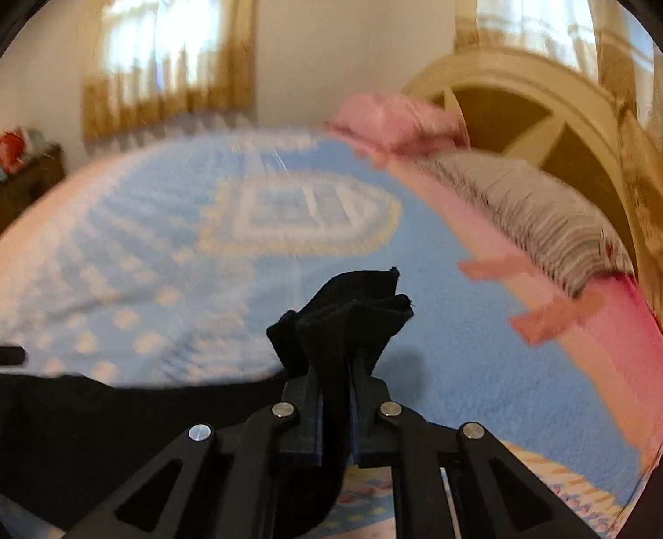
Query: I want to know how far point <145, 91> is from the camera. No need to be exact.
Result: 1373 mm
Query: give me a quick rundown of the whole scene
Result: A black two-finger gripper is holding a piece of black fabric over a bed with a blue, pink and peach patterned cover. Two pillows lie near a curved headboard, and curtained windows are in the background.
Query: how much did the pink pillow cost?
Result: Can't tell from the photo.
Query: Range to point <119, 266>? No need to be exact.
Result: 298 mm
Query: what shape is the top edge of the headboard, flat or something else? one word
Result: Curved
